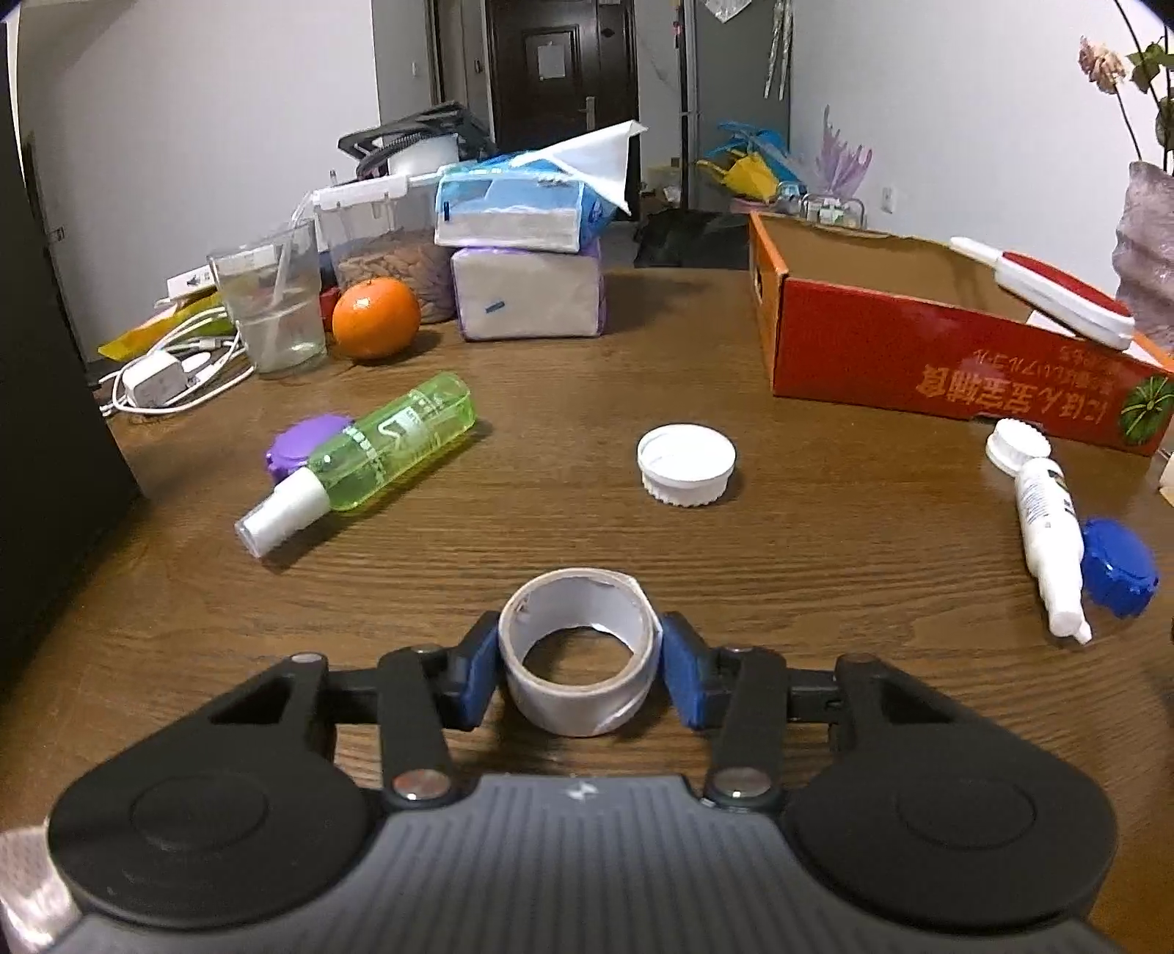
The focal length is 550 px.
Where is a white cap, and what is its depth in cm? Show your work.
Pixel: (687, 463)
Edges: (637, 465), (734, 465)
Size in pixels = 734 - 637 = 97 px
Real size ≈ 4.0 cm
Depth = focal length * real size / size in pixels = 550 * 4.0 / 97 = 22.7 cm
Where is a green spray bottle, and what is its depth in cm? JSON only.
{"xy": [367, 456], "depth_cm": 22.4}
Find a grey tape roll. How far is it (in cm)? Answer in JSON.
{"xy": [577, 703], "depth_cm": 12.9}
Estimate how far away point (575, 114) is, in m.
3.691
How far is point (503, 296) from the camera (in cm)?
35.3
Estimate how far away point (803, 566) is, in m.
0.195
